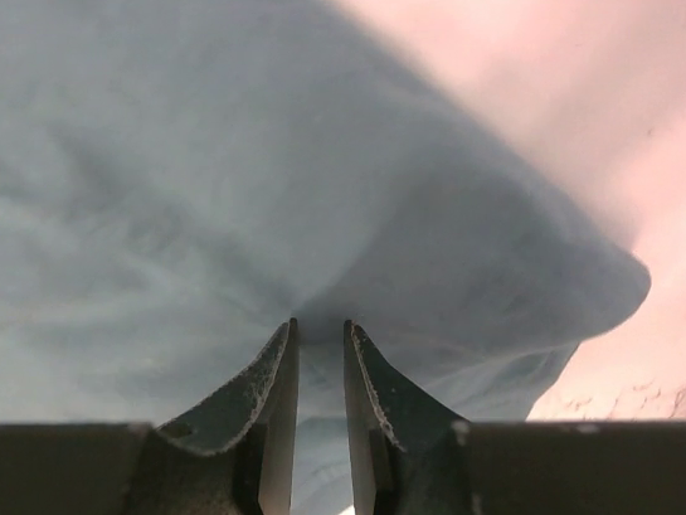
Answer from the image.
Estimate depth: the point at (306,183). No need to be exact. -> Somewhere near 139 millimeters.
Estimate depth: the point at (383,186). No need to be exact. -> Somewhere near 140 millimeters.
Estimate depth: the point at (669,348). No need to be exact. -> Somewhere near 174 millimeters.
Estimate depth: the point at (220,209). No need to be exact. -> Somewhere near 140 millimeters.
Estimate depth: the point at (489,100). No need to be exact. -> Somewhere near 136 millimeters.
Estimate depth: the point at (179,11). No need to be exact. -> Somewhere near 121 millimeters.
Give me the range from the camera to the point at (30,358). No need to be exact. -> About 157 millimeters from the camera.
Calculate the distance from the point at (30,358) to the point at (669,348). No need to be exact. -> That's roughly 218 millimeters.
